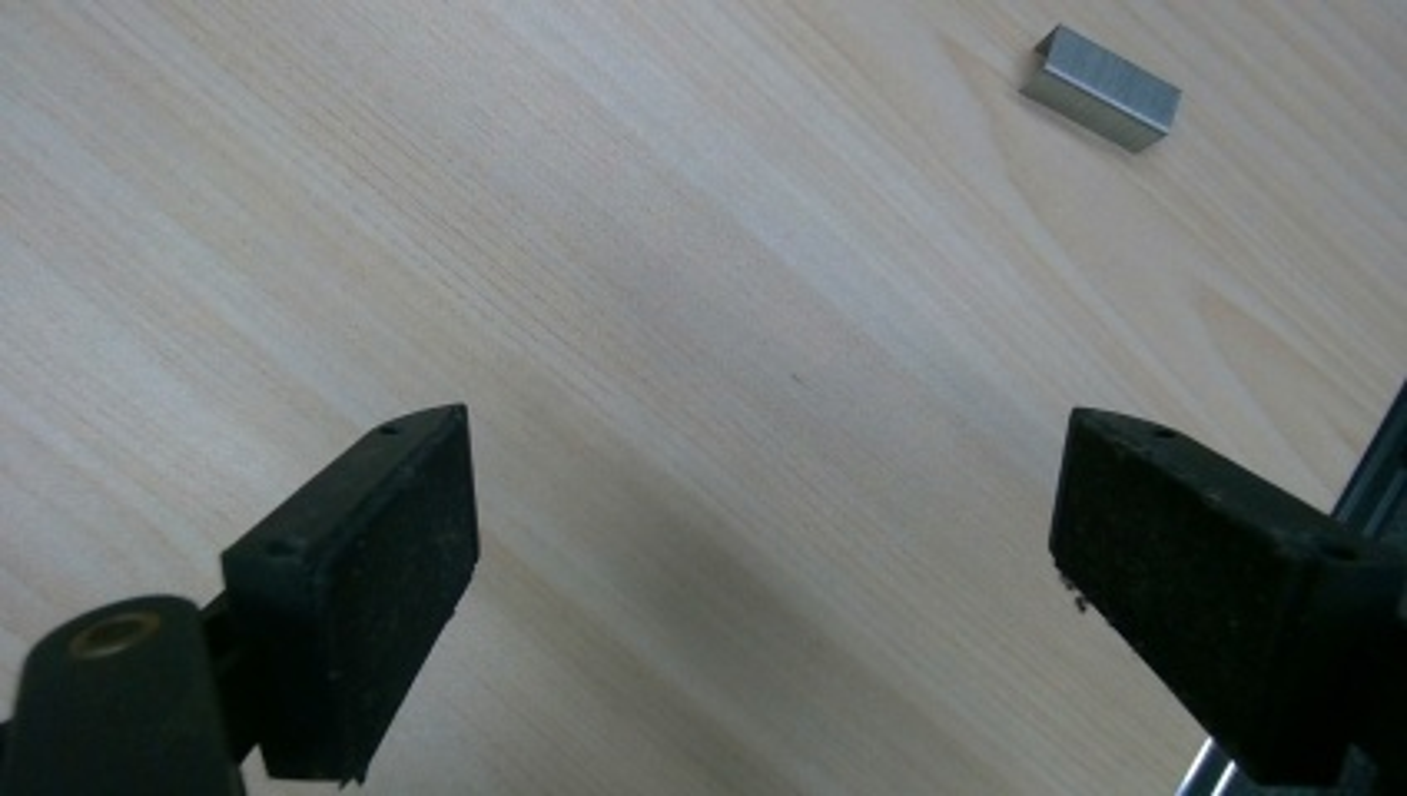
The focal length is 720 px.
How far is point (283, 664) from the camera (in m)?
0.061
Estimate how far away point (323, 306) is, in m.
0.136
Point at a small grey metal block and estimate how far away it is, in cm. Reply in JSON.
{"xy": [1116, 97], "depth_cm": 16.3}
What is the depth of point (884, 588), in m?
0.149
